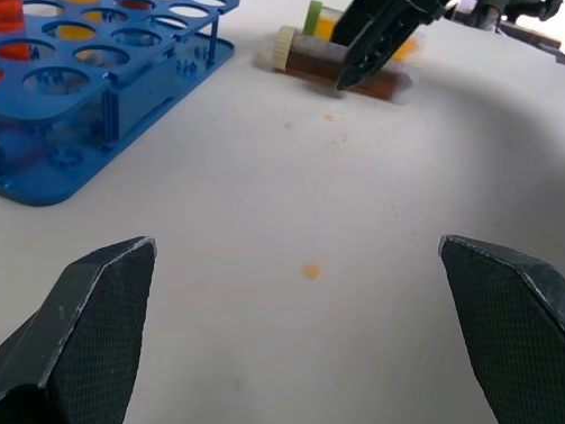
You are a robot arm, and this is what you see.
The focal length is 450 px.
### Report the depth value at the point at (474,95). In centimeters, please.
Around 41.1 centimetres.

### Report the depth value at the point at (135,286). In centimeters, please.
Around 8.7 centimetres.

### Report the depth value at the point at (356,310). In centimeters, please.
Around 18.1 centimetres.

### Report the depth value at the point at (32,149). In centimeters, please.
Around 21.5 centimetres.

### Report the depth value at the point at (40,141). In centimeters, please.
Around 22.1 centimetres.

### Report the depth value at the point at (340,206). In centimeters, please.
Around 23.7 centimetres.

